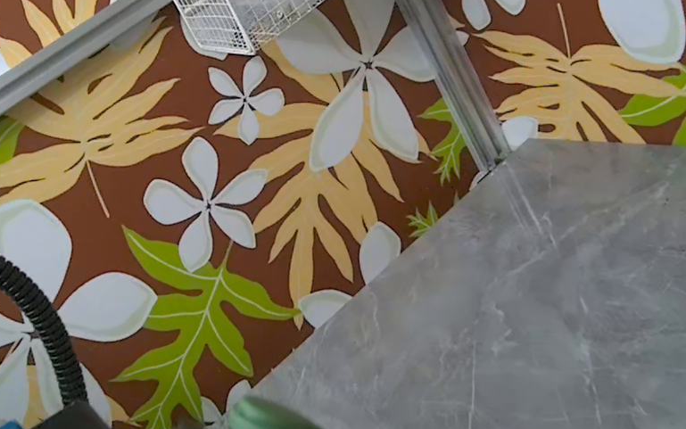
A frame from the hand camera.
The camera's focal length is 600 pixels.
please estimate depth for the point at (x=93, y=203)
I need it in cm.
About 63.9 cm.
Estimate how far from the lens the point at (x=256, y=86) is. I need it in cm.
That's 71.6 cm.
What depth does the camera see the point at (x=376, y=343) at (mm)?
Close to 645 mm.
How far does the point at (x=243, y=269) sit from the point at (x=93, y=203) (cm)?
roughly 19.7 cm
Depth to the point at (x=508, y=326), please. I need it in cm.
Depth: 56.8 cm.
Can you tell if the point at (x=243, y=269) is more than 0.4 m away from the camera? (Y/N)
Y
